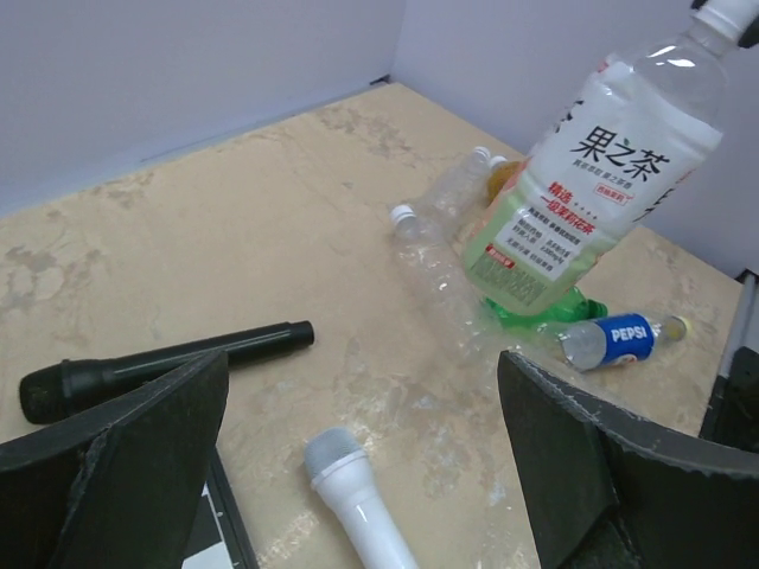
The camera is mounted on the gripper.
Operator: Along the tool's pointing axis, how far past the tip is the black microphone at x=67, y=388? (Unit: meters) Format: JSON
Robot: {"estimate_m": 0.093}
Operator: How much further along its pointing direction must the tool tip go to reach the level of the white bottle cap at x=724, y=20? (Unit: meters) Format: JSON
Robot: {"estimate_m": 0.187}
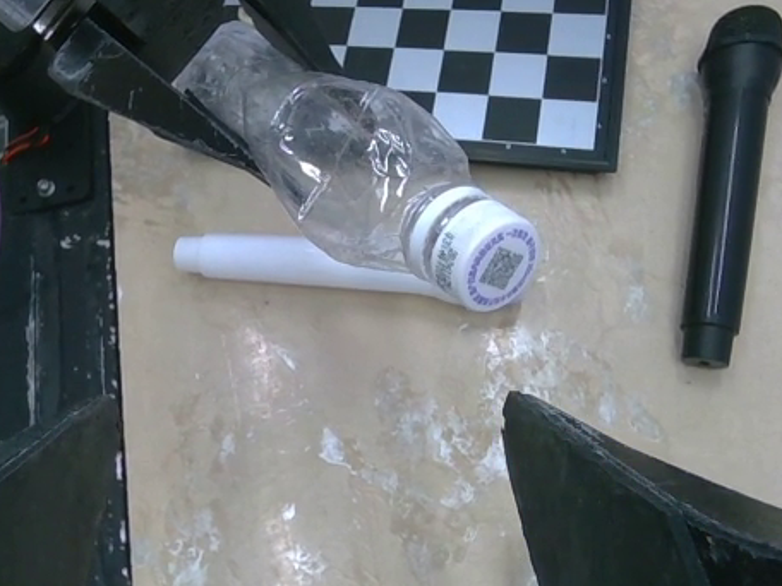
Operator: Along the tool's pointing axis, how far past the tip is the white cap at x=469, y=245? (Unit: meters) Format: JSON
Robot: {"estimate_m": 0.050}
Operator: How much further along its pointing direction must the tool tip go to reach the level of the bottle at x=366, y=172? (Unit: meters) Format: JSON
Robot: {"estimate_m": 0.091}
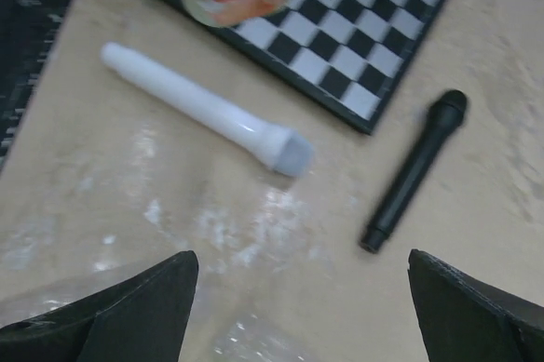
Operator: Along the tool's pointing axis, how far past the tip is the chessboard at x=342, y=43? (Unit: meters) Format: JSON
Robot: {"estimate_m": 0.363}
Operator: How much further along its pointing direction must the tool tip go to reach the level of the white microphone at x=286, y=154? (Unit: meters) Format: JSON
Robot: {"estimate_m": 0.200}
